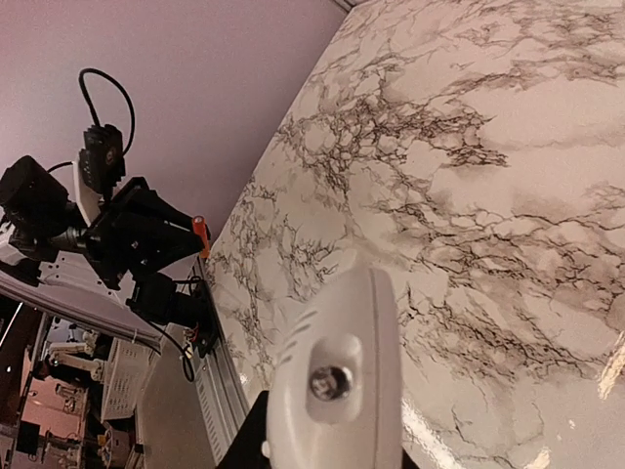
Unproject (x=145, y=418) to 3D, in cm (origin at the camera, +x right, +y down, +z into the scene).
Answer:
(-43.0, 50.4, 74.6)

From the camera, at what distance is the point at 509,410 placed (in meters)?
0.168

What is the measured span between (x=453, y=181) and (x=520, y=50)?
0.525 ft

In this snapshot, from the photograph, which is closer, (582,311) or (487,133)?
(582,311)

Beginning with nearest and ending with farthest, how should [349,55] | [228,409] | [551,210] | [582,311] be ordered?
[582,311] < [551,210] < [228,409] < [349,55]

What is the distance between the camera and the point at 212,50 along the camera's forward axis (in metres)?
0.657

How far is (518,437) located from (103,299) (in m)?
0.896

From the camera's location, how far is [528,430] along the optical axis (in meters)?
0.151

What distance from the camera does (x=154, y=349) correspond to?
32.10 inches

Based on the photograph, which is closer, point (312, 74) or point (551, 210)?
point (551, 210)

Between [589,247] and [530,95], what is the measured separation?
14.9 cm

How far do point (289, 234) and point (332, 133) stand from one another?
0.167 meters

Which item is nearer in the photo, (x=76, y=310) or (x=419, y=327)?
(x=419, y=327)

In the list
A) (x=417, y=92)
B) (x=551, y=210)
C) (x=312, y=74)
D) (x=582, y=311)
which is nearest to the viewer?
(x=582, y=311)

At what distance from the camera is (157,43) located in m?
0.603

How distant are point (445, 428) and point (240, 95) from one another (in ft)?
2.386

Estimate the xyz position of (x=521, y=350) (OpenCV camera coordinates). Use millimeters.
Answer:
(142, 77, 179)

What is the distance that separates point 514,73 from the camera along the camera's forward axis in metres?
0.255

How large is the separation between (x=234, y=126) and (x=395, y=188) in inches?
19.88

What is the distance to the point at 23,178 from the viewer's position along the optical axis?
22.8 centimetres

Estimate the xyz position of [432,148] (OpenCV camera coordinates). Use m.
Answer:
(0.128, -0.085, 0.317)

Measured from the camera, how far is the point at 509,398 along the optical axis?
17.2 centimetres

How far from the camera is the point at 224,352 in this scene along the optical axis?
0.514m
